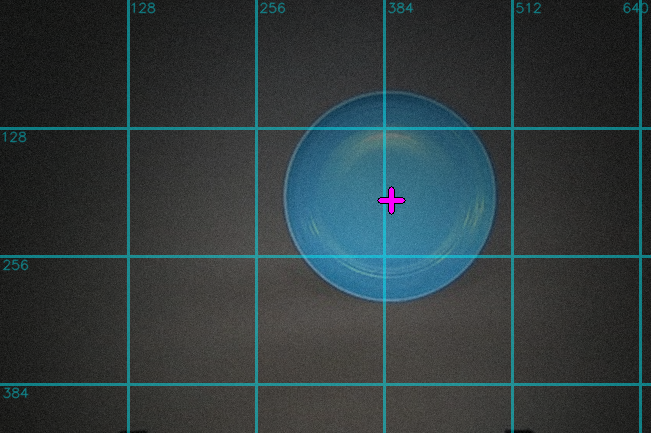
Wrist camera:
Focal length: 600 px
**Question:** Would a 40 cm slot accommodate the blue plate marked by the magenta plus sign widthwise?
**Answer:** Yes.

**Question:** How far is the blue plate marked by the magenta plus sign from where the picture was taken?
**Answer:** 57.8 cm.

